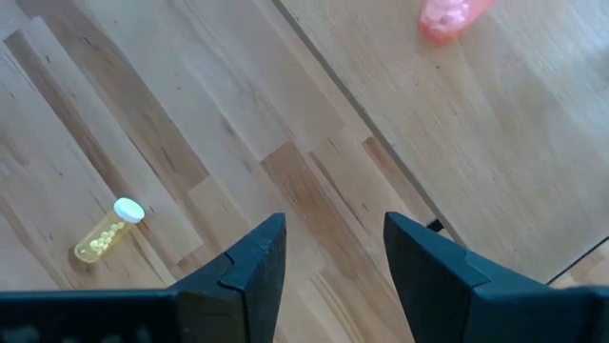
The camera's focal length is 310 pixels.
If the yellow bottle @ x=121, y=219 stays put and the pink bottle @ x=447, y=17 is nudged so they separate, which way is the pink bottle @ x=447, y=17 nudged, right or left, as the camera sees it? right
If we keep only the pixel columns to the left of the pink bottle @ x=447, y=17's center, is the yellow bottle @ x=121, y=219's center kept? yes
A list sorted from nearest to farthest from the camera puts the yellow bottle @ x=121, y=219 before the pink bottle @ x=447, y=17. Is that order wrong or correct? wrong
